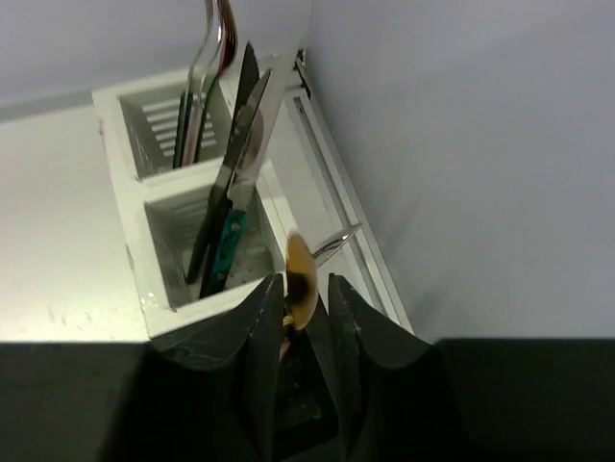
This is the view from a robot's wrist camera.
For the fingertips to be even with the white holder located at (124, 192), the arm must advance 0.100 meters.
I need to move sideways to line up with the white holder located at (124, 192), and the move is 0.120 meters to the left.
